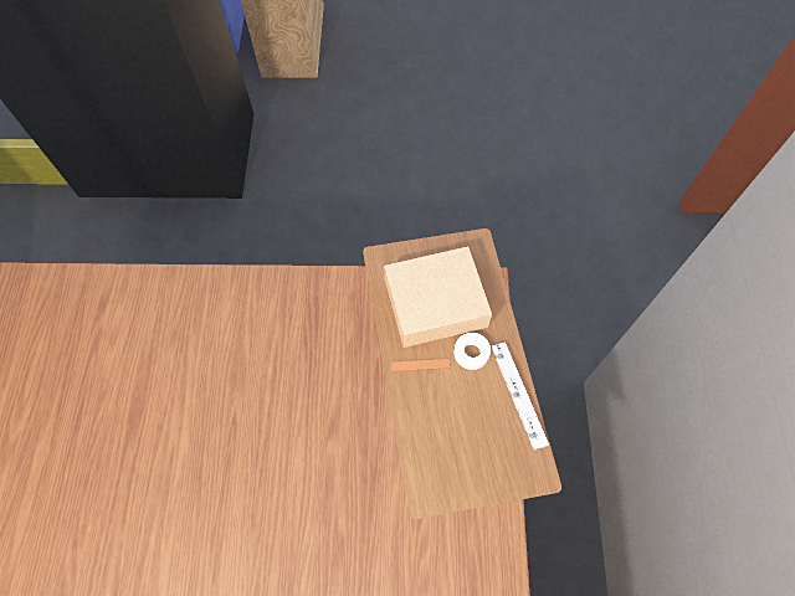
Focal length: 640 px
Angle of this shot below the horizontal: 65 degrees
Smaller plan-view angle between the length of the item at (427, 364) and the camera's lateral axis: 3 degrees
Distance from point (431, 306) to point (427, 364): 106 millimetres
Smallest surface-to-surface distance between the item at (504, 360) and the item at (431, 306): 41 millimetres
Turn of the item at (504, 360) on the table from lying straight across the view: 72 degrees
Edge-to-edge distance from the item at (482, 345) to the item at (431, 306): 9 millimetres
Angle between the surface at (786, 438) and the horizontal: 90 degrees
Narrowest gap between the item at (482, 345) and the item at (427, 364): 12 millimetres
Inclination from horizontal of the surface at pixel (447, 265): 0 degrees
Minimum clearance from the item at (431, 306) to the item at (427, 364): 27 millimetres
